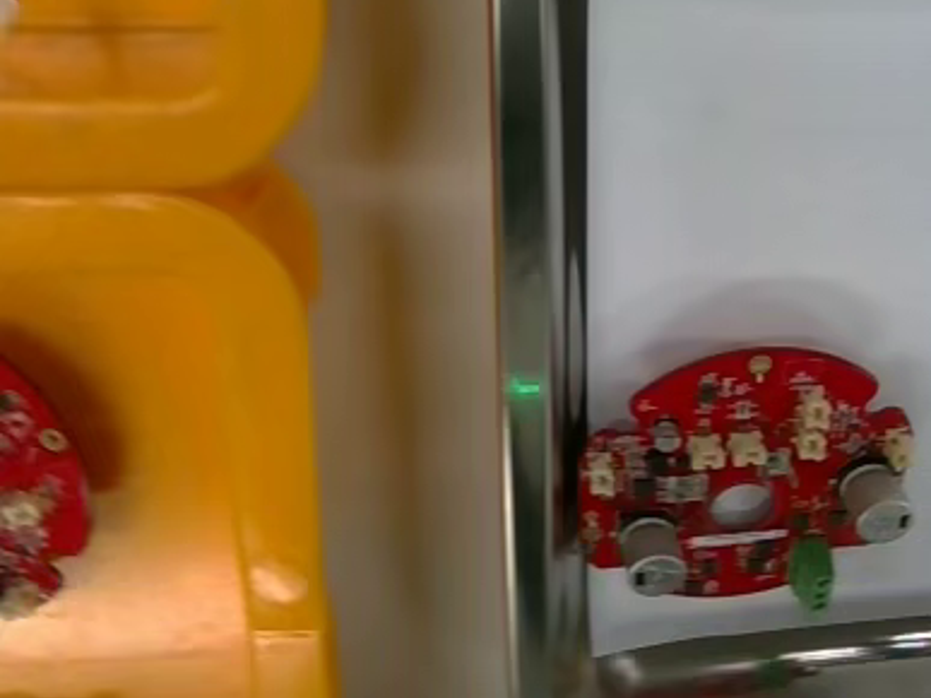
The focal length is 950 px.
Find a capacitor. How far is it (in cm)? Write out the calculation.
Position in the image: (650, 557)
Edges: (642, 519), (663, 593)
Size in pixels = √((663 − 642)² + (593 − 519)²) = 77 px
Actual size ≈ 2.0 cm
Depth = focal length × actual size ÷ size in pixels = 950 × 2.0 ÷ 77 = 24.7 cm
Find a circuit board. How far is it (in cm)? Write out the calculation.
Position in the image: (734, 470)
Edges: (580, 477), (900, 477)
Size in pixels = 900 − 580 = 320 px
Actual size ≈ 8.6 cm
Depth = focal length × actual size ÷ size in pixels = 950 × 8.6 ÷ 320 = 25.5 cm
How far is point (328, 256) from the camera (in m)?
0.23
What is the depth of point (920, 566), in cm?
28.7
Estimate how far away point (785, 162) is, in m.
0.23
